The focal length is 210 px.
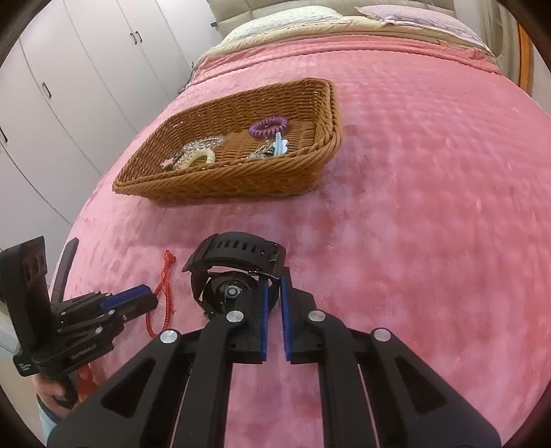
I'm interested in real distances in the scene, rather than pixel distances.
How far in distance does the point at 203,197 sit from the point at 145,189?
0.230 feet

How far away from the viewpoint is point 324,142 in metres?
0.142

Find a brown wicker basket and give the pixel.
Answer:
[220,182]

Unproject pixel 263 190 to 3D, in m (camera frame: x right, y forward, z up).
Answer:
(-0.010, 0.191, 0.030)

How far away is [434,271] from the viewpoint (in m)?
0.121

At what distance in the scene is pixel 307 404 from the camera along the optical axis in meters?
0.098

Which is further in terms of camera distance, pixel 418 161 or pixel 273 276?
pixel 418 161

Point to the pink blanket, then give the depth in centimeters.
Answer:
[430, 206], 15.0 centimeters

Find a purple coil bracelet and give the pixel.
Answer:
(269, 127)

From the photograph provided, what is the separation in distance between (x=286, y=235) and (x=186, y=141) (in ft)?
0.901

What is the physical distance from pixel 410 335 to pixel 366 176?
147mm

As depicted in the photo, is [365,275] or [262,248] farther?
[365,275]

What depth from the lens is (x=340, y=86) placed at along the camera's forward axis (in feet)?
1.105

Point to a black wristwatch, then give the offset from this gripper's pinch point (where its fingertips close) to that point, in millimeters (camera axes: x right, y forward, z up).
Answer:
(238,265), offset (-20, -21, 15)

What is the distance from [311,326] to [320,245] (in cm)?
9.4

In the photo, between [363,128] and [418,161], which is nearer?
[418,161]

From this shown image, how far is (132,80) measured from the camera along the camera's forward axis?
3.214ft

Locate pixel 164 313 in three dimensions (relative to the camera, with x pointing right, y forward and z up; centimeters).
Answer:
(-10.3, 16.5, -8.3)

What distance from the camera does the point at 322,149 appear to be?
0.139m

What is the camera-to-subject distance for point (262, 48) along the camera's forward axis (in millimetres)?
748

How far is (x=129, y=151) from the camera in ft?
1.595
